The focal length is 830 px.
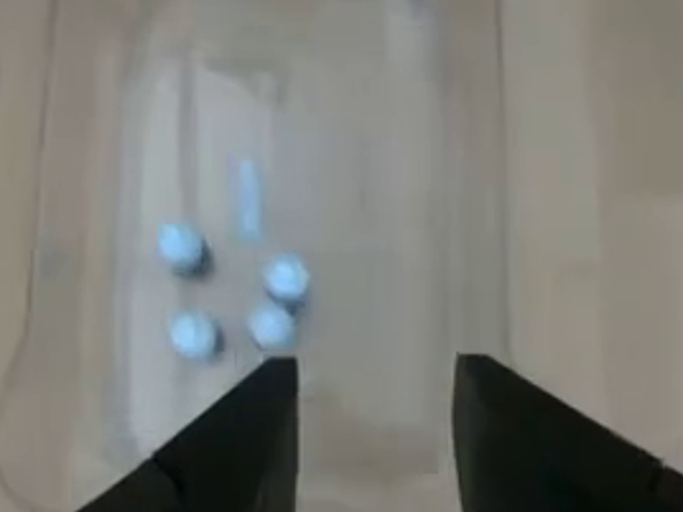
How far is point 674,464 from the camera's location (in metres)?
0.37

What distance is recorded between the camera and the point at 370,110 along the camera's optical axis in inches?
15.46

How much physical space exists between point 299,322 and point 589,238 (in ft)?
0.46

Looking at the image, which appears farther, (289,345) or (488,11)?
(488,11)

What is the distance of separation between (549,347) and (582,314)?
0.87 inches

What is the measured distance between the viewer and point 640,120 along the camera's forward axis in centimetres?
40.3

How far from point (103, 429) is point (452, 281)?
169 millimetres

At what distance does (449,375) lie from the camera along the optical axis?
1.221 feet

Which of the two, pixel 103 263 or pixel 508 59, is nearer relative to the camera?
pixel 103 263

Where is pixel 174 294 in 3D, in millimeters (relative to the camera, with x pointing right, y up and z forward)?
(-76, -17, 368)

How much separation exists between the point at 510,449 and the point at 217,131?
321 mm

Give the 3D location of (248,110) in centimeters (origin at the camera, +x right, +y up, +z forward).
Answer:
(-4.5, 6.9, 38.7)

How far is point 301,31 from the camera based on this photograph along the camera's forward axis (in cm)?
39.7

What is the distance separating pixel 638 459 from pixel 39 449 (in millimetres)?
322

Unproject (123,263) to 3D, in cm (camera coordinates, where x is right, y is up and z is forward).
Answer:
(-9.9, -0.3, 36.8)

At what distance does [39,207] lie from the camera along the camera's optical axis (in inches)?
14.54

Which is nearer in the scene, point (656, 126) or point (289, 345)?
point (289, 345)

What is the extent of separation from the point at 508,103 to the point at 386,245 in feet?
0.30

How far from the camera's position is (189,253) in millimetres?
356

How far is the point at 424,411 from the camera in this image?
368 millimetres

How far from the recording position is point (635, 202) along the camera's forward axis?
39.6 centimetres
